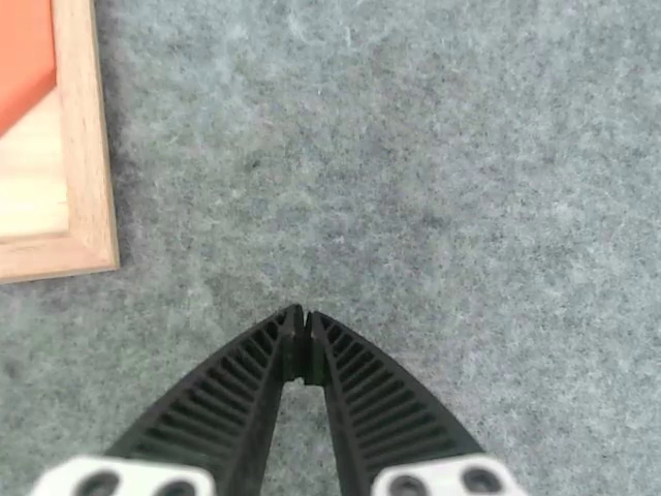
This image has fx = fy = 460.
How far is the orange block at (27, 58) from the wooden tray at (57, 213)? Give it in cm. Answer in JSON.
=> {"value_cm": 4.3}
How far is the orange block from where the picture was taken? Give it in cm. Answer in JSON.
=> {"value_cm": 12.8}
